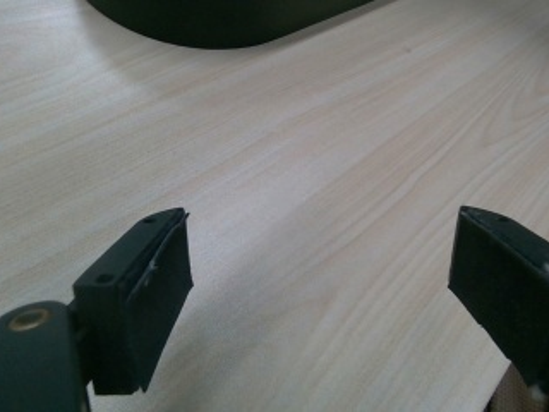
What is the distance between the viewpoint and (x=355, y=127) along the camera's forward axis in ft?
0.657

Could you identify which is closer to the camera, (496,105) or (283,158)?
(283,158)

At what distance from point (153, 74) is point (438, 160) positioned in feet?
0.513

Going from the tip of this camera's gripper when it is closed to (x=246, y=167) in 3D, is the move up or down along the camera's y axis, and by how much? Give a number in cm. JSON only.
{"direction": "up", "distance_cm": 2.5}

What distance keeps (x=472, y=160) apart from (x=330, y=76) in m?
0.094

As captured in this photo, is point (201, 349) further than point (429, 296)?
No

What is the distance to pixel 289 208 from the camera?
0.167m

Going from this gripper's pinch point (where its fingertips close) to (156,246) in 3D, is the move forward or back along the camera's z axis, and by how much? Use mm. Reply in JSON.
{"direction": "back", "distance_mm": 32}

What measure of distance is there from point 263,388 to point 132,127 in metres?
0.123

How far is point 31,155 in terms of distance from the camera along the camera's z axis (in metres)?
0.154

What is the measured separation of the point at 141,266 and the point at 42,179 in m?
0.103

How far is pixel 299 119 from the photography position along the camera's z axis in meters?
0.194

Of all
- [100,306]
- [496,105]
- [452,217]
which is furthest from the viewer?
[496,105]

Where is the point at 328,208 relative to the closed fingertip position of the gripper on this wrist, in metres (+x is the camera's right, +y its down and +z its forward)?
(0.012, -0.006, 0.058)

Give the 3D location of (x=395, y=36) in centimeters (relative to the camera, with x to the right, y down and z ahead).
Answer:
(8.2, -11.5, 25.0)

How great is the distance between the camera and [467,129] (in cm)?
21.9

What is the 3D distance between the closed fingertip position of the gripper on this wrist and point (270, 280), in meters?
0.044

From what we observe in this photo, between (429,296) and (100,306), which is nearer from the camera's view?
(100,306)

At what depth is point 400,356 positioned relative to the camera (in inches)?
5.68

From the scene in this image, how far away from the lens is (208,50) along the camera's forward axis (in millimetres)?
205

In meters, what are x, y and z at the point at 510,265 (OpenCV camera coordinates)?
(0.049, 0.012, 0.075)

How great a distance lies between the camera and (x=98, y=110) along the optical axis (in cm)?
17.1

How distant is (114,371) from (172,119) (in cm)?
13.0

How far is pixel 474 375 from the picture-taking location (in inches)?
5.77

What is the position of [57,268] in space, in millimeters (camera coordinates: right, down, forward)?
(-77, 22, 135)

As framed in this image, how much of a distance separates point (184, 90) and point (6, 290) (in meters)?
0.115

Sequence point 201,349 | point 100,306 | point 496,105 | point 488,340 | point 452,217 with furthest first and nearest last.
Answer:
point 496,105 > point 452,217 > point 488,340 > point 201,349 > point 100,306
